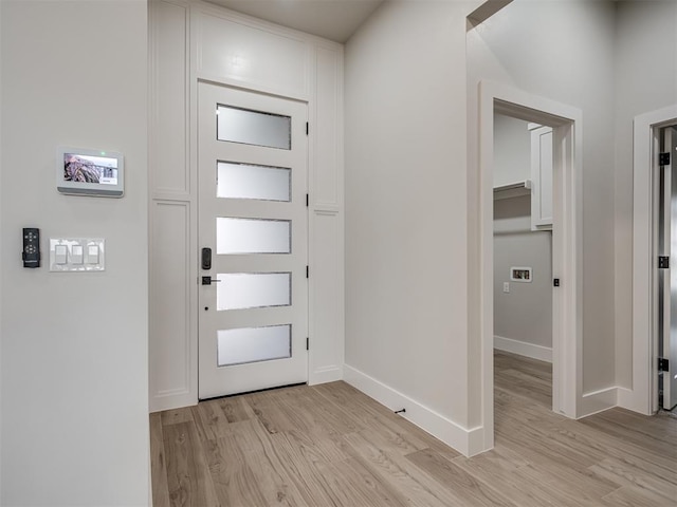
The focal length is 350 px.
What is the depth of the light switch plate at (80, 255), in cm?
122.9
